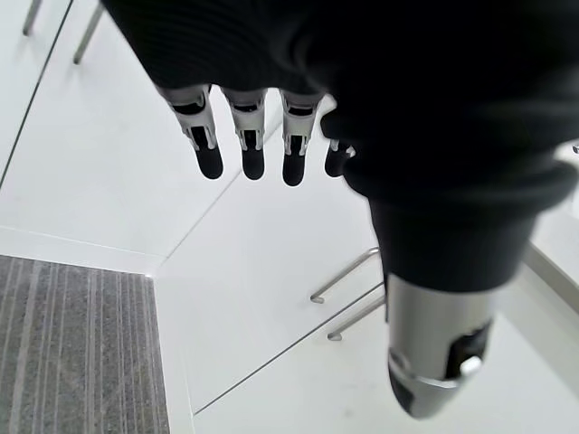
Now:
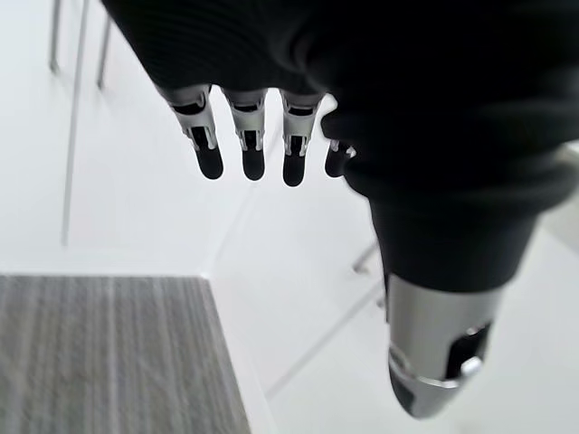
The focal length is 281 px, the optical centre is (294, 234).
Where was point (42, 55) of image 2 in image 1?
[18, 15]
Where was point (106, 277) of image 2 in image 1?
[32, 261]
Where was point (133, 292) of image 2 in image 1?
[61, 283]
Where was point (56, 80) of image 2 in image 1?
[27, 44]
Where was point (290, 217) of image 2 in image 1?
[253, 233]
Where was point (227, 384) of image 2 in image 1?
[152, 397]
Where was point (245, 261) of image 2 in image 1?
[196, 268]
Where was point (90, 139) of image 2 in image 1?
[49, 112]
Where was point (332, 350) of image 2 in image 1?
[272, 374]
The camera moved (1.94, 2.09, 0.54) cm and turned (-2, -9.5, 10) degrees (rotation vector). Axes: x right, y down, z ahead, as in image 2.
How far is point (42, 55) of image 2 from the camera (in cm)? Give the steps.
Match in image 1: (18, 15)
Lens distortion: too large to triangulate
Depth by eye ≈ 42.0 cm
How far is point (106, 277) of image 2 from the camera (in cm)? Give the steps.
Match in image 1: (32, 261)
Lens distortion: small
Without the rotation = (32, 261) rotated by (2, 9.5, -10) degrees = (115, 284)
Disparity in x = 115 - 106 = 9 px, too small to triangulate
Depth by eye ≈ 73.1 cm
